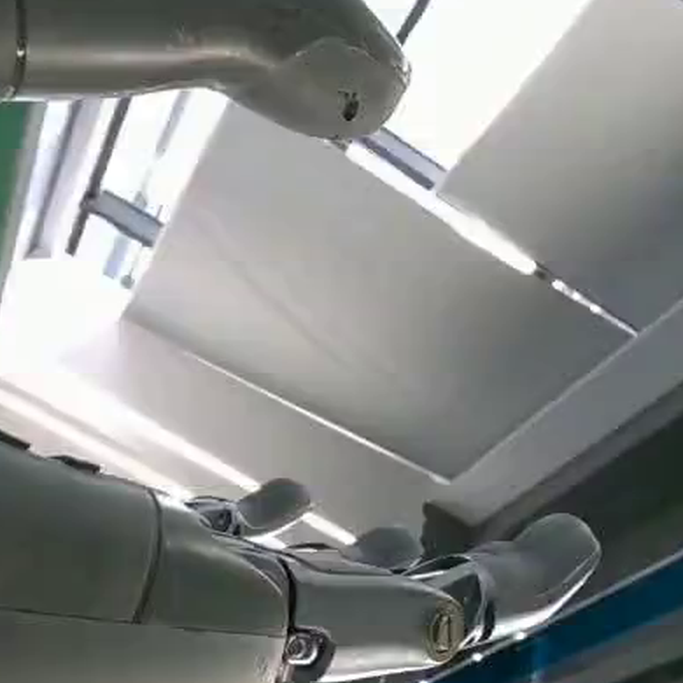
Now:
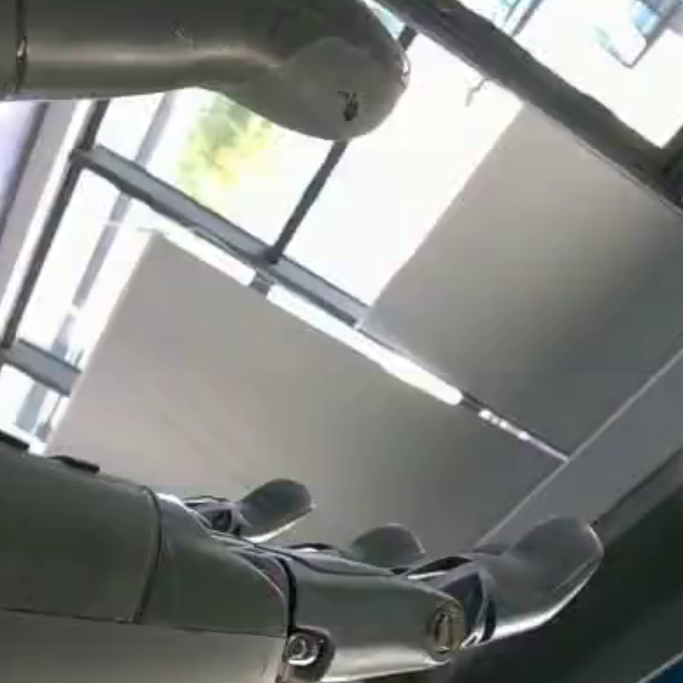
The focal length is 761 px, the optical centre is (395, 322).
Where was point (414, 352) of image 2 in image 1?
[489, 220]
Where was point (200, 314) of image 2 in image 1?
[278, 172]
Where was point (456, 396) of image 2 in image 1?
[529, 266]
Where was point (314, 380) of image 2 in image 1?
[388, 243]
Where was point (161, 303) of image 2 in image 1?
[240, 160]
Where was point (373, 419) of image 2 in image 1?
[445, 284]
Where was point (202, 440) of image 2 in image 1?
[277, 297]
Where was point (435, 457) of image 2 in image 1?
[504, 326]
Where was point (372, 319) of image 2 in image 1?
[448, 186]
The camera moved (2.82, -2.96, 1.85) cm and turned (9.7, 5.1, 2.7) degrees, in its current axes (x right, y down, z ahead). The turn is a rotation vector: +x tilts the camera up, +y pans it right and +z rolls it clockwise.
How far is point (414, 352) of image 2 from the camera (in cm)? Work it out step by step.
In image 1: (489, 220)
Lens distortion: small
With the camera's turn undone = (489, 220) rotated by (-9.7, -5.1, -2.7) degrees = (418, 347)
Shift in y = 347 − 352 = -5 px, too small to triangulate
Depth ≈ 376.7 cm
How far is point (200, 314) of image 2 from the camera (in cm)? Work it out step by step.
In image 1: (278, 172)
Lens distortion: small
With the camera's turn undone = (278, 172) rotated by (-9.7, -5.1, -2.7) degrees = (206, 309)
Shift in x = 206 − 200 = 6 px, too small to triangulate
Depth ≈ 376.0 cm
